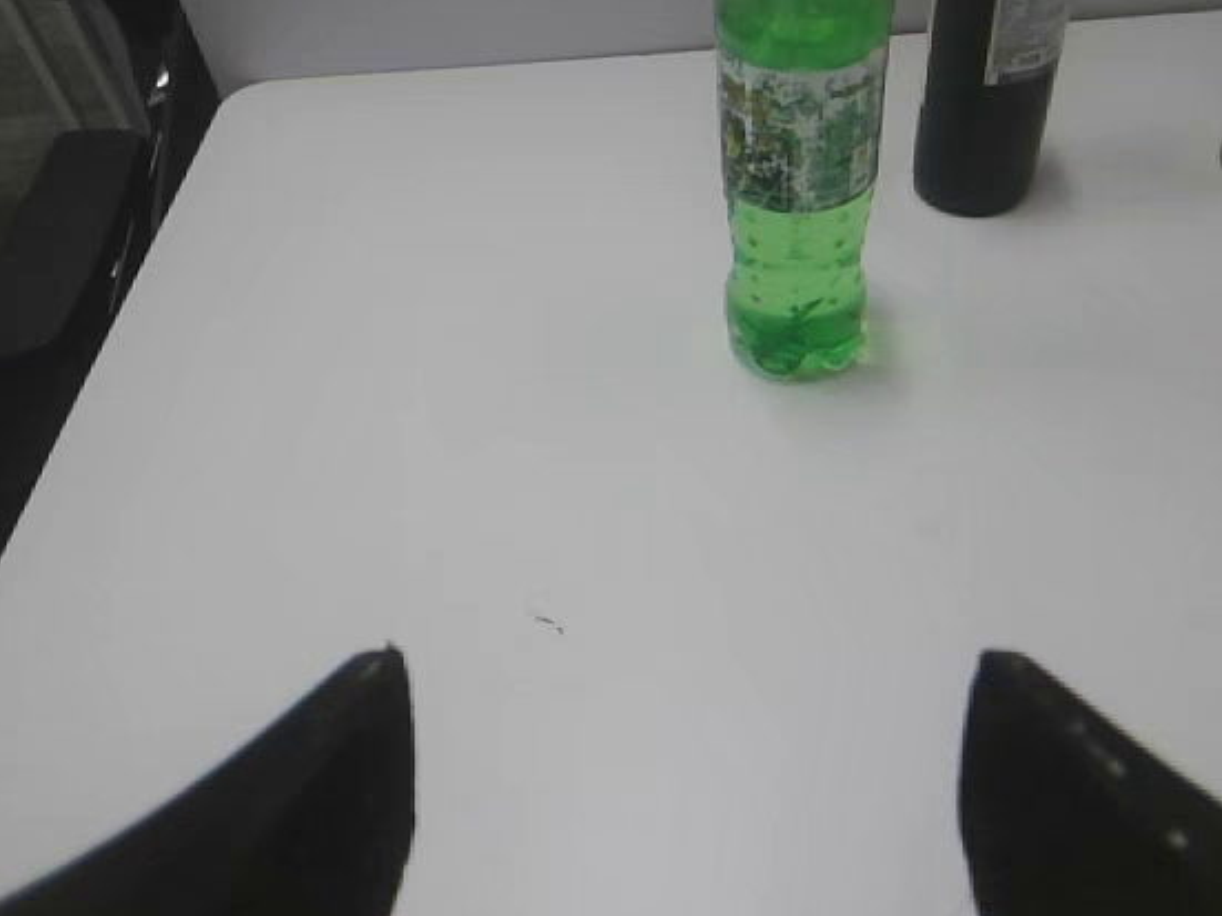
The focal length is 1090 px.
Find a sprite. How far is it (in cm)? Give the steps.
Location: (799, 154)
Edge pixels: (721, 160), (877, 160)
Apparent size = 877 - 721 = 156 px
Actual size ≈ 5.7 cm
Depth = focal length × actual size / apparent size = 1090 × 5.7 / 156 = 39.8 cm
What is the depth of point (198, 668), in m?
0.400
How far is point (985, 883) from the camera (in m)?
0.112
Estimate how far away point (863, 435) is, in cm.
46.2
